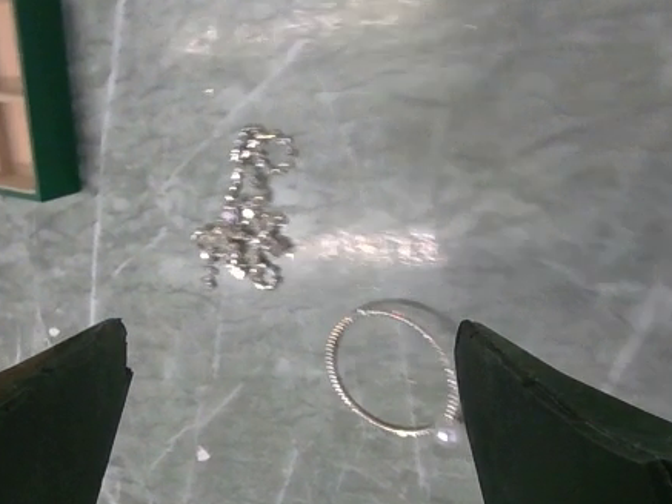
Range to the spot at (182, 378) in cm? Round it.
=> around 30 centimeters
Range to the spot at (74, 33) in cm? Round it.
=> around 26 centimeters
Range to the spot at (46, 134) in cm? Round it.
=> around 26 centimeters
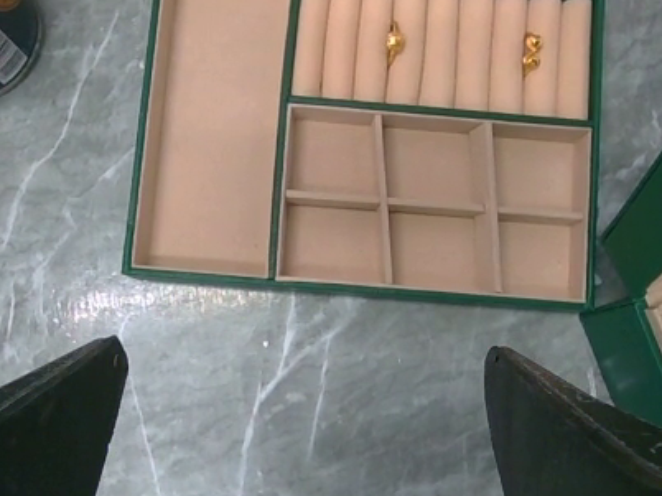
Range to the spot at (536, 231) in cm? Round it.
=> around 32 centimeters
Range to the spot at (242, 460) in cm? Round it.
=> around 30 centimeters
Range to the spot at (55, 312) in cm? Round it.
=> around 31 centimeters
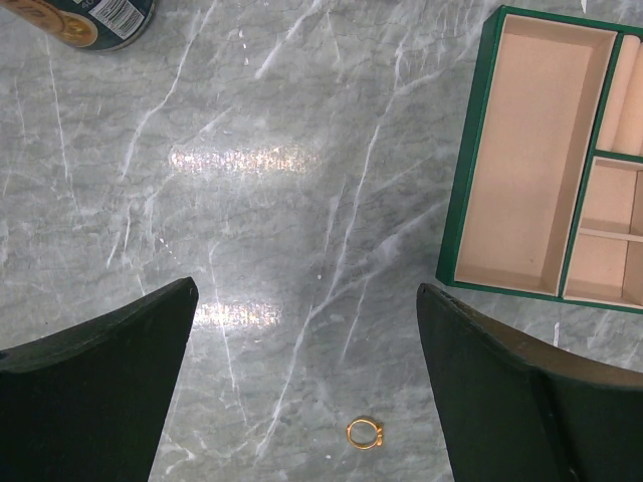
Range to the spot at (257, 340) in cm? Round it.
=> around 26 centimeters
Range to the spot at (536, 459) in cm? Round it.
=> around 7 centimeters
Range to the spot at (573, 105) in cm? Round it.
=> around 23 centimeters
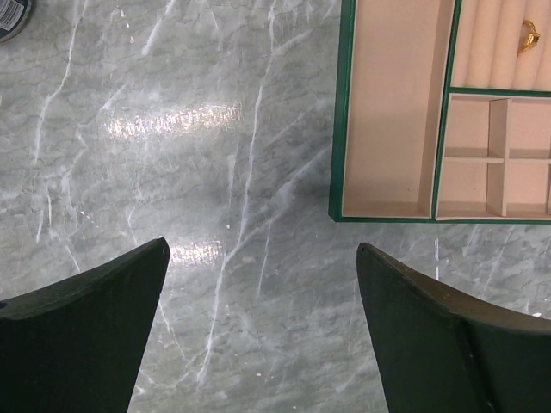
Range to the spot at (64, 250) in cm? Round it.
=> around 24 centimeters
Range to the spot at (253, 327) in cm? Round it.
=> around 26 centimeters
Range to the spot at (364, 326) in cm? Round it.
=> around 27 centimeters
